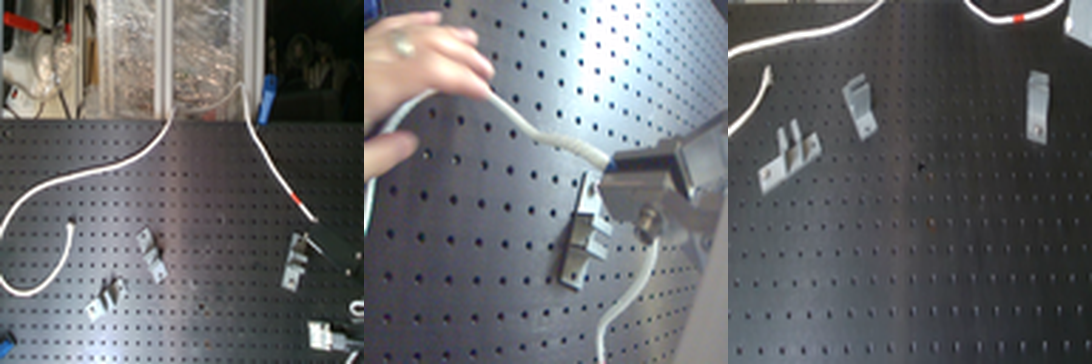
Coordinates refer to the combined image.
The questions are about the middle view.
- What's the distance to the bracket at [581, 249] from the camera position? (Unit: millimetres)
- Roughly 282 mm.
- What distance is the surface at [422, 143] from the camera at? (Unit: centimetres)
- Roughly 22 cm.
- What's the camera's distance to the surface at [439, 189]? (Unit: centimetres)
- Roughly 23 cm.
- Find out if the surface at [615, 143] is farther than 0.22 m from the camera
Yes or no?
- Yes.
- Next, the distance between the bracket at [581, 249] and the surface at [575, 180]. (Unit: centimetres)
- Roughly 6 cm.
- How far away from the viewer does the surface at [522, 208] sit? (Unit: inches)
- Roughly 11 in.
